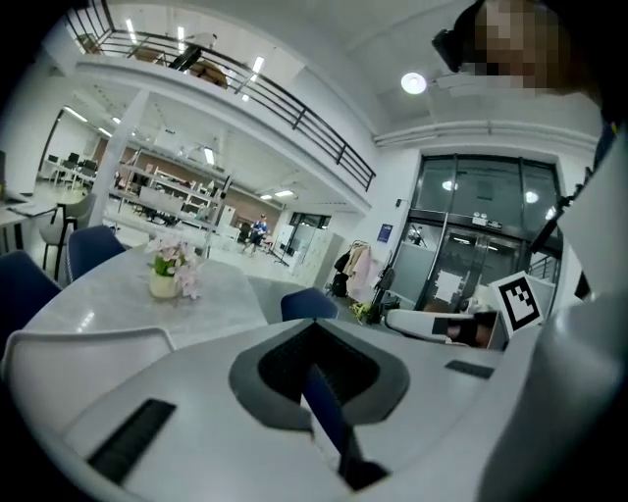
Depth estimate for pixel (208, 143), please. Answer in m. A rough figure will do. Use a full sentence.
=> The estimated depth of pixel (208, 143) from the camera is 2.8 metres.
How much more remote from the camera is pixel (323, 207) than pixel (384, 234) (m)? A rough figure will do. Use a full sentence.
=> Taking pixel (384, 234) as the reference, pixel (323, 207) is farther away by 1.8 metres.
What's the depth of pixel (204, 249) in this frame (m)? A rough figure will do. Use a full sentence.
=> The distance from the camera to pixel (204, 249) is 2.0 metres.
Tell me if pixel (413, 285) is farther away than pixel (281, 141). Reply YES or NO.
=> YES.
